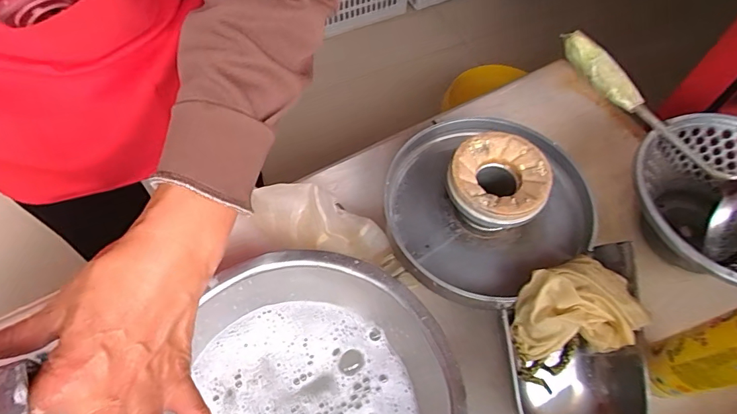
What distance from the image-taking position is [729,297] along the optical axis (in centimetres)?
50.3

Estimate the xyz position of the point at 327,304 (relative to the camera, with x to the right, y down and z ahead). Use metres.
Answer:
(-0.048, 0.114, 0.524)

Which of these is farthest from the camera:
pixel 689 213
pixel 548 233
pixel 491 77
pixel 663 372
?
pixel 491 77

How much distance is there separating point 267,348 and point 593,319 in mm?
335

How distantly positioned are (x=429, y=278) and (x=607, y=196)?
0.321m

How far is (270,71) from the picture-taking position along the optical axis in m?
0.297

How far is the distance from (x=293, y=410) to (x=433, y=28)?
1.768 m

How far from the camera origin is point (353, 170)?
65.0cm

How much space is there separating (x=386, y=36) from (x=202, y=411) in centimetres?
192.0

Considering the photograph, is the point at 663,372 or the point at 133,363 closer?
the point at 133,363

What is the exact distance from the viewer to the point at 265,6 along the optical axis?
296 millimetres

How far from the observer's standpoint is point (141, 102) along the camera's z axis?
1.626ft

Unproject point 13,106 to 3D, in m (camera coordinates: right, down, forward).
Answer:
(-0.364, -0.103, 0.461)

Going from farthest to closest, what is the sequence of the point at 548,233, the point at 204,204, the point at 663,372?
the point at 548,233, the point at 663,372, the point at 204,204

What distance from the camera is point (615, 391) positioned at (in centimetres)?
46.6

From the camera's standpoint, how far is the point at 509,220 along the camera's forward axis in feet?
1.503

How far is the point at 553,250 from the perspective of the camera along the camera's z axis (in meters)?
0.532

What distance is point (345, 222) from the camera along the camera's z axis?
560 millimetres

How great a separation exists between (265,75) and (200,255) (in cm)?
12.3

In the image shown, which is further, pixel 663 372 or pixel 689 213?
pixel 689 213

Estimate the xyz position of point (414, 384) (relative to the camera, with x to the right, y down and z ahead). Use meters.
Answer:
(0.049, 0.188, 0.476)

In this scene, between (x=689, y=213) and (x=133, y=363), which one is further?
(x=689, y=213)

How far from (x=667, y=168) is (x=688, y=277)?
0.151m
